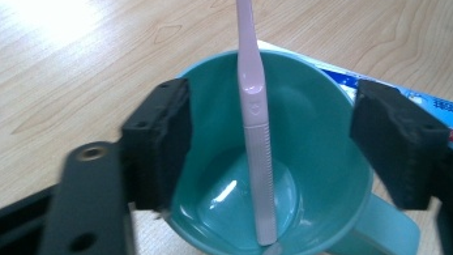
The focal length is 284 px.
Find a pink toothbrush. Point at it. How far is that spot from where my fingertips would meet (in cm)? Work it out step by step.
Where the fingertips would meet: pixel (279, 108), depth ≈ 11.2 cm
Pink toothbrush: pixel (252, 96), depth ≈ 12.6 cm
Forward = object depth - fingertip depth = 12.6 - 11.2 = 1.4 cm
Right of the fingertips ≈ -1.1 cm
Down from the fingertips ≈ -0.5 cm
Straight-line distance = √(forward² + right² + down²) = √(1.4² + (-1.1)² + (-0.5)²) = 1.8 cm
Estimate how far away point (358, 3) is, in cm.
30.4
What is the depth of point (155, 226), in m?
0.180
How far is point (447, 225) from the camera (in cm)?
6.7
